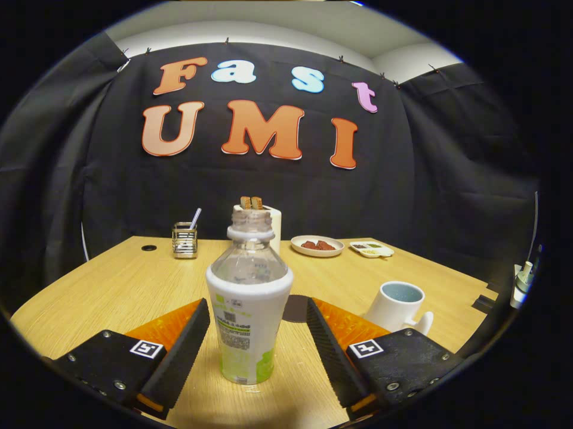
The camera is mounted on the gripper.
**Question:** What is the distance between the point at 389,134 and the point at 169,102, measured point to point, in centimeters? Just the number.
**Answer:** 118.5

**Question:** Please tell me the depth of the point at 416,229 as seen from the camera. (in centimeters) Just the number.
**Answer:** 107.5

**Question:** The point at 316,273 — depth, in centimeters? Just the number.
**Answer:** 47.1

